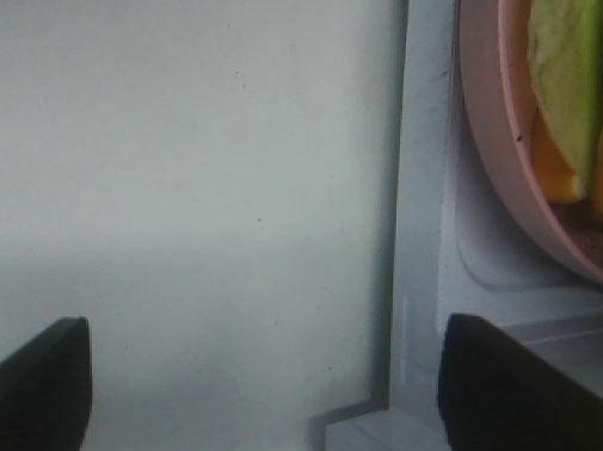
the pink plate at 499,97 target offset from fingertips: Right by 8.6 centimeters / up by 3.1 centimeters / forward by 11.2 centimeters
